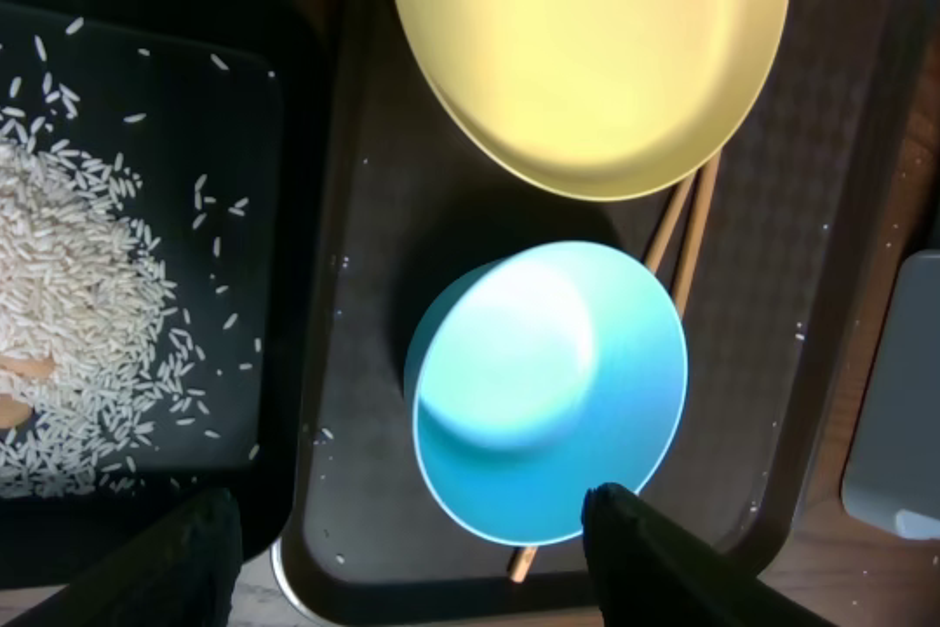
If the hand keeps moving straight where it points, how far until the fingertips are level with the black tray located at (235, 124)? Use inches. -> 5.6 in
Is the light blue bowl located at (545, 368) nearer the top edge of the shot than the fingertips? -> yes
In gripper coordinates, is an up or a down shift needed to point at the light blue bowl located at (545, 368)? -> down
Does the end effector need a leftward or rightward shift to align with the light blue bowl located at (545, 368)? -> right
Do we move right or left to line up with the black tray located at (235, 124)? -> left
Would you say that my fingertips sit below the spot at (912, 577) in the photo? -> no
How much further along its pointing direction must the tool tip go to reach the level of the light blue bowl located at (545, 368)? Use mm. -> 153 mm
